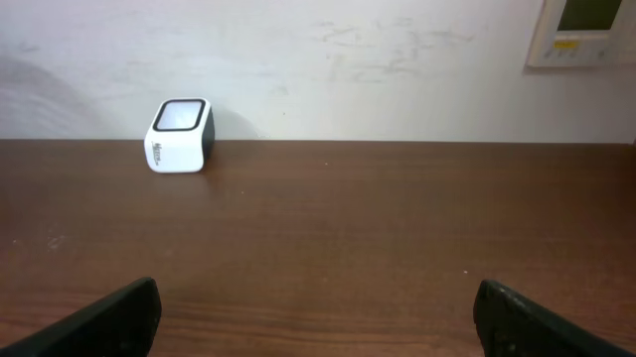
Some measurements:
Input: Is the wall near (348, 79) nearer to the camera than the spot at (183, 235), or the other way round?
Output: spot at (183, 235)
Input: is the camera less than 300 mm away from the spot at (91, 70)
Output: No
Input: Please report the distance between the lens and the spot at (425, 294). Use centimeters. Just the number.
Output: 30.5
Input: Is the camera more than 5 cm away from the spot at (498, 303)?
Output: Yes
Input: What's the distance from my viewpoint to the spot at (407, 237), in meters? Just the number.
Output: 0.376
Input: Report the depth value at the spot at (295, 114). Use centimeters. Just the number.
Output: 61.0
